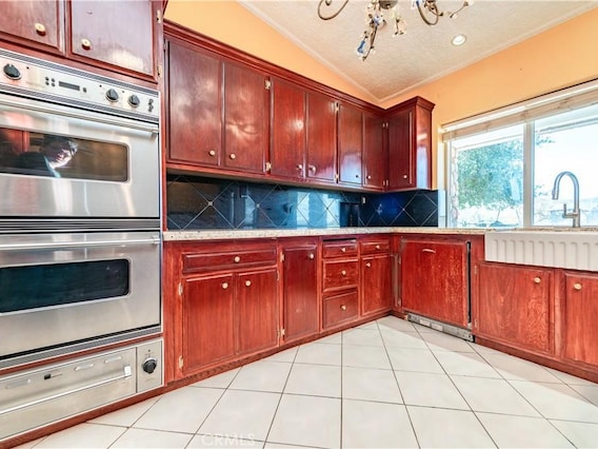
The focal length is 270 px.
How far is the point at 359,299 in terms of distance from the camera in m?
2.46

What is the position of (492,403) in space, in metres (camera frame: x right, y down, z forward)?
(1.01, 0.94, 1.38)

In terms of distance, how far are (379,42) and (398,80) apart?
611 millimetres

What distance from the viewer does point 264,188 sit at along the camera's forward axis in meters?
2.53

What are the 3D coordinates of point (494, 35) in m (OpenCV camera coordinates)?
(1.66, -1.60, 2.23)

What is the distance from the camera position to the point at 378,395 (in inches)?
57.4

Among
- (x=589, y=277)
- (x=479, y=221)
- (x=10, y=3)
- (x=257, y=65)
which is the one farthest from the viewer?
(x=479, y=221)

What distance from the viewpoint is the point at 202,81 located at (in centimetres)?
188

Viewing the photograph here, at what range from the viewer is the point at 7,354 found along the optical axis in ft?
3.68

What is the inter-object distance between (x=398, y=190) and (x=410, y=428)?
7.40 ft

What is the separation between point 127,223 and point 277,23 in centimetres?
222

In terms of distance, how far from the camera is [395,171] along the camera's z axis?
9.70ft

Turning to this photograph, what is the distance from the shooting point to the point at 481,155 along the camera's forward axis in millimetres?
2664

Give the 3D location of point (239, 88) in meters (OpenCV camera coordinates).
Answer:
(-0.45, -1.03, 2.04)

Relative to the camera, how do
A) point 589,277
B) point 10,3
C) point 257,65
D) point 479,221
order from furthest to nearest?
point 479,221 → point 257,65 → point 589,277 → point 10,3

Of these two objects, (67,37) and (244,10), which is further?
(244,10)

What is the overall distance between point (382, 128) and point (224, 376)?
9.28ft

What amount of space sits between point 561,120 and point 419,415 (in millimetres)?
2513

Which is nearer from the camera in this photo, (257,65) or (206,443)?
(206,443)

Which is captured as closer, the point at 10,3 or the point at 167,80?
the point at 10,3

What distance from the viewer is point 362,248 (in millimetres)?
2482

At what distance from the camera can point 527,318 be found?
182 centimetres

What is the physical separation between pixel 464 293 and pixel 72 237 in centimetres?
262
